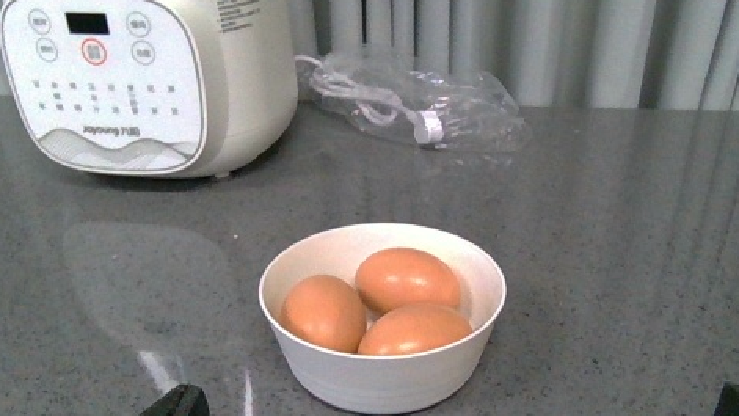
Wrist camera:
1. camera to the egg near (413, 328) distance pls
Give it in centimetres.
Roughly 27.5 centimeters from the viewpoint.
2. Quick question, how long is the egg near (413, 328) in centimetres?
It's 4.6 centimeters long.
